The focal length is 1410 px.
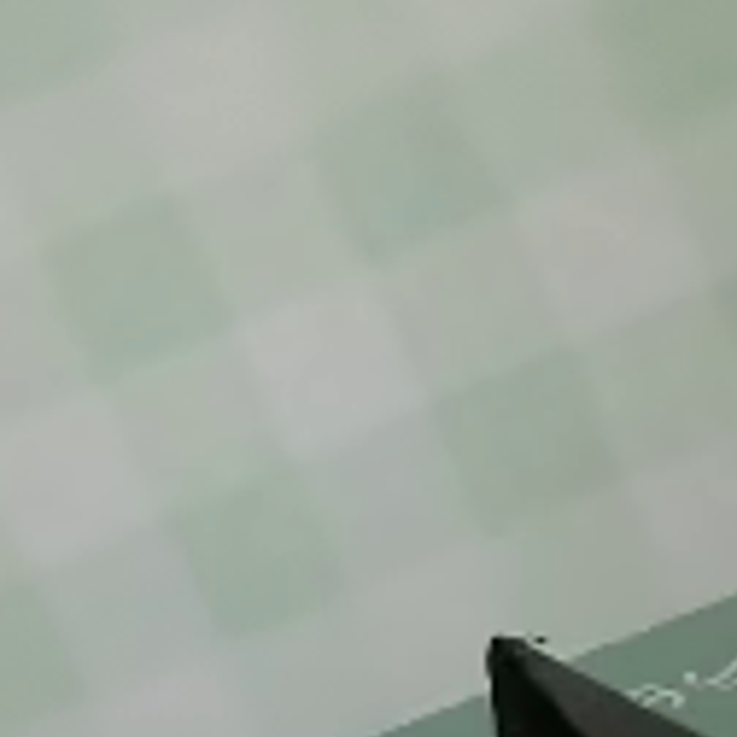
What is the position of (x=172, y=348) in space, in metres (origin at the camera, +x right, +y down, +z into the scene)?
(-0.052, -0.006, 0.374)

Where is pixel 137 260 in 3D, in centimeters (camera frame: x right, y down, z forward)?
(-6.1, -2.9, 37.3)

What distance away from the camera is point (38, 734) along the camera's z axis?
37.7 cm

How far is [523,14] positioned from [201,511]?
15.4cm

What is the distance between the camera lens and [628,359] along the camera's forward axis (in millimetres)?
378

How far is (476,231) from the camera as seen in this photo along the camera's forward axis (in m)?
0.375

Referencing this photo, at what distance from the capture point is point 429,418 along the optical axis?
1.235 feet

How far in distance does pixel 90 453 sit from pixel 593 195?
0.149m

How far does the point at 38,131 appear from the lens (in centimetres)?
37.0

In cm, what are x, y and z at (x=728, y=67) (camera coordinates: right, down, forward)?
(9.1, -7.7, 37.7)

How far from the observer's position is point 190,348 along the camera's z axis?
374 mm

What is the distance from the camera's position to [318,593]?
0.377 metres

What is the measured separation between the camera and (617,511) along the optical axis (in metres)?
0.379

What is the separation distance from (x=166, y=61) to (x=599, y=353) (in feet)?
0.449

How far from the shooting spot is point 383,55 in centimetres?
37.3

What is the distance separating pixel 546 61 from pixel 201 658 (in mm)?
182

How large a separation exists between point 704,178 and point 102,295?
0.160 meters

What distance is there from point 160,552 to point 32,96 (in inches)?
4.97
